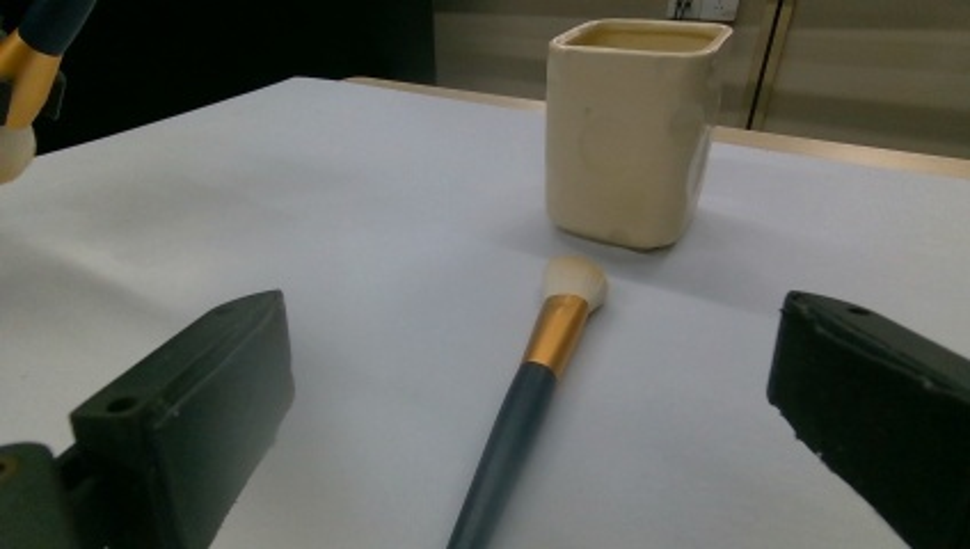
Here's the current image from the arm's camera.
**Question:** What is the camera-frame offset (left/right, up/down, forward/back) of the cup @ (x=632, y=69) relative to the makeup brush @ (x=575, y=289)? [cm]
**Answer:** 3 to the right, 10 up, 1 back

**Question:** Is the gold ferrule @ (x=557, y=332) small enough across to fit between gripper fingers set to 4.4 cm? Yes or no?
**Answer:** Yes.

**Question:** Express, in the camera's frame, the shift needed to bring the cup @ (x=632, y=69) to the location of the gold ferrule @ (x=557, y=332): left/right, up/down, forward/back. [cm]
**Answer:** 4 to the left, 12 down, 1 back

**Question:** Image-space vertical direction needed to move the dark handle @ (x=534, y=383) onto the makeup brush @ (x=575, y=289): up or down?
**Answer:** up

